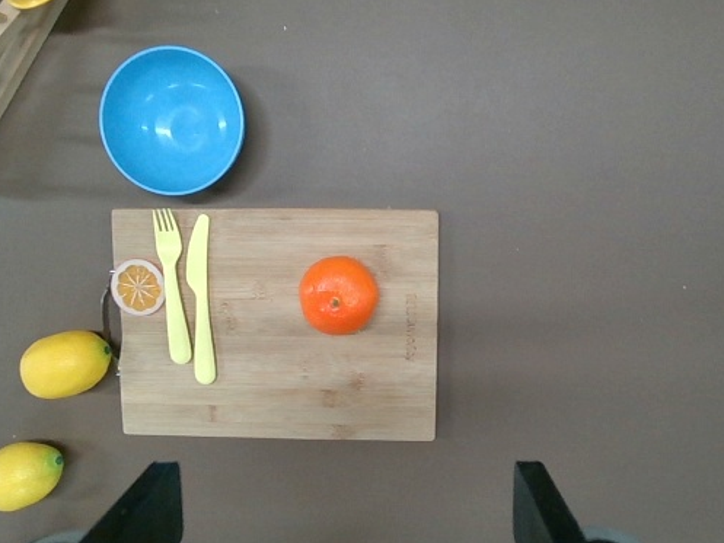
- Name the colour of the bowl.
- Bright blue
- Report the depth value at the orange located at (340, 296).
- 519 millimeters
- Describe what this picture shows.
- A wooden cutting board with an orange fruit, a citrus-slice ornament and a pale yellow fork and knife lies on a grey surface, with a blue bowl above it and two lemons to the left.
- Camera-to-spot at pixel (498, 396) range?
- 589 millimeters
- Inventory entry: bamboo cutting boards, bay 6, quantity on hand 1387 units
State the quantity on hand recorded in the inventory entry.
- The quantity on hand is 1387 units.
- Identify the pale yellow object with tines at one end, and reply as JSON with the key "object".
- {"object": "fork"}
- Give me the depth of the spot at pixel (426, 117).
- 560 millimeters
